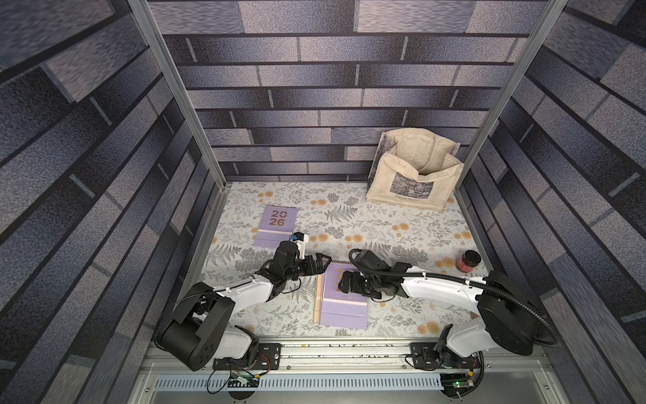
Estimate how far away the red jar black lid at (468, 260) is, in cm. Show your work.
Physical size ~ 9.4 cm
Edges: (459, 270), (477, 251)
Size in pixels = sqrt((477 - 459)**2 + (270 - 251)**2) = 26 px
Focal length ~ 240 px
Depth = focal length * physical size / size in pixels = 240 * 9.4 / 26 = 86.8 cm
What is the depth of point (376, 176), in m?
1.05
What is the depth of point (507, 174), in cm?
91.8
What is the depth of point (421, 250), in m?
1.00
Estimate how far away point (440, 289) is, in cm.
52.6
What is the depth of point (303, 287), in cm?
90.0
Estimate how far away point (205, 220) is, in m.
1.15
